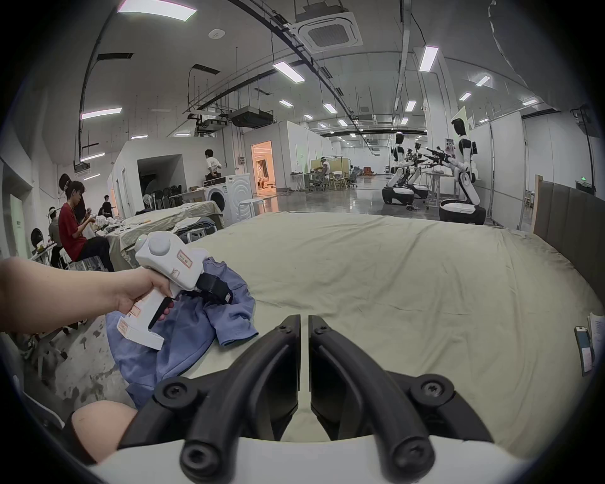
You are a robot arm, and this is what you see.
1. Estimate depth: pixel (270, 214). (in centimeters) Round it. Digits only.
124
2. Estimate depth: pixel (243, 261). (in centimeters) Round it. Digits only.
56
3. Estimate depth: pixel (283, 171). (in centimeters) Round it. Digits only.
739
4. Estimate depth: pixel (357, 290). (in centimeters) Round it. Digits only.
37
5. Estimate depth: pixel (344, 122). (in centimeters) Round it. Digits only.
718
6. Estimate depth: pixel (411, 313). (in centimeters) Round it. Digits only.
28
7. Tell me the distance from the viewpoint to pixel (403, 214). (in centimeters) Round it. Digits only.
282
